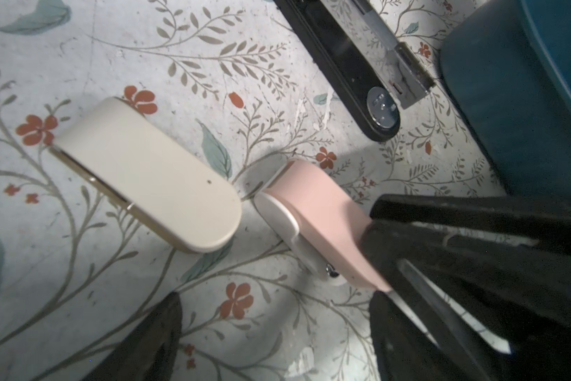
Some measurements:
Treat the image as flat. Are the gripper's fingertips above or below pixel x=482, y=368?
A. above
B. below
A.

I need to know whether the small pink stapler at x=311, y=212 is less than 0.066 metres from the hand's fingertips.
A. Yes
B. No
A.

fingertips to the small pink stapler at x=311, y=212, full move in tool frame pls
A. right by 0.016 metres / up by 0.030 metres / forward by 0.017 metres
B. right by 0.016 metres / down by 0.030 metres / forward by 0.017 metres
A.

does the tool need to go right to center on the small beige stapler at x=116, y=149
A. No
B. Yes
A.

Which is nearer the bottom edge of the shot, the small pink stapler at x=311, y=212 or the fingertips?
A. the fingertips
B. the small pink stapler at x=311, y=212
A.

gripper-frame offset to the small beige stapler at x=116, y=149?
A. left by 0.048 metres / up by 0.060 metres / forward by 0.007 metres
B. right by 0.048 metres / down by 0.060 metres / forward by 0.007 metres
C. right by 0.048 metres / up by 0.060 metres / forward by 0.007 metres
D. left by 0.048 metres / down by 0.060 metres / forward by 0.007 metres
A.

